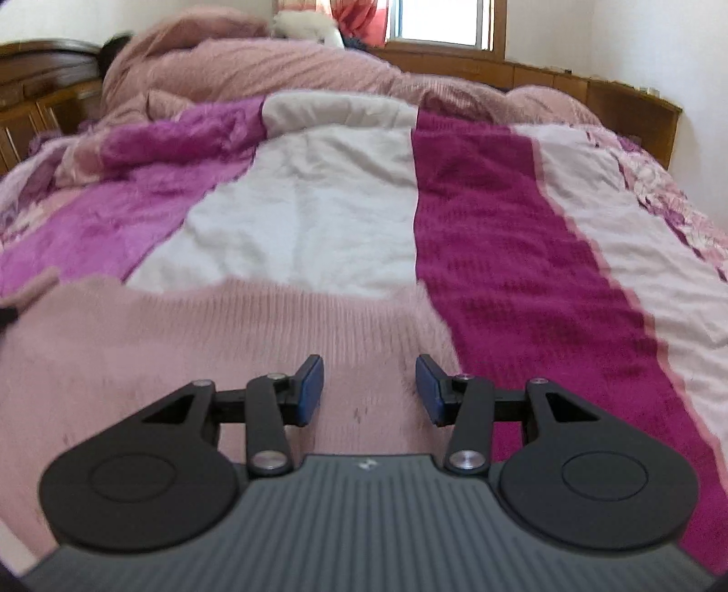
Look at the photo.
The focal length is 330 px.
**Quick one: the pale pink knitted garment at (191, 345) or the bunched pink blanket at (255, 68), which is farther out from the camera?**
Looks like the bunched pink blanket.

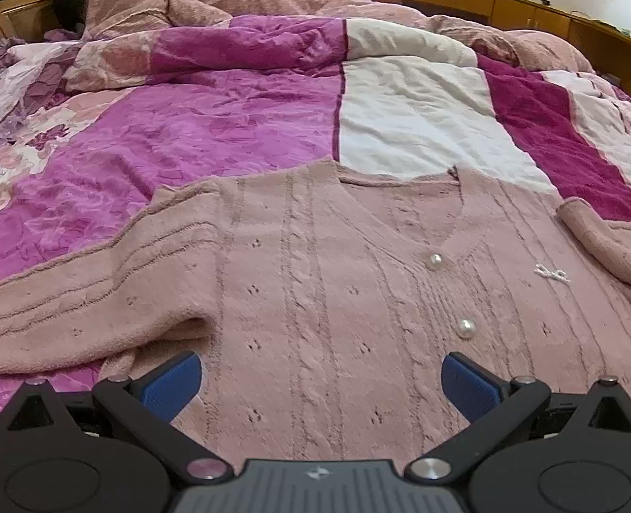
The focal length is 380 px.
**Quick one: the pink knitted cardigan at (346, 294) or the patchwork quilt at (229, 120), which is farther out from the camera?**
Looks like the patchwork quilt.

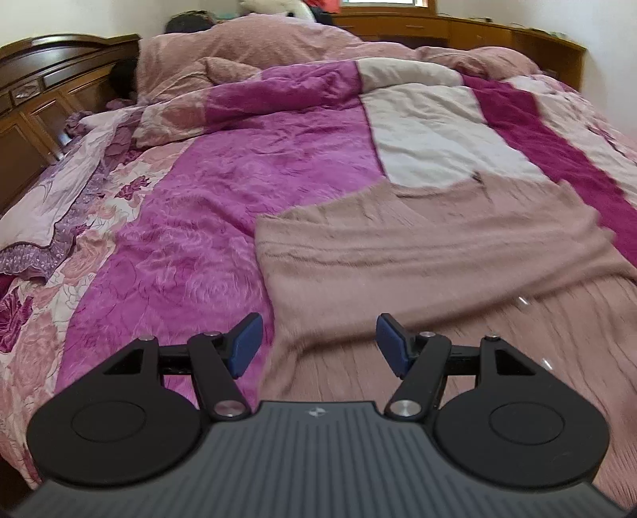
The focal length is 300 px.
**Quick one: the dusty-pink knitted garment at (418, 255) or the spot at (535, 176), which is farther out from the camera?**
Looks like the spot at (535, 176).

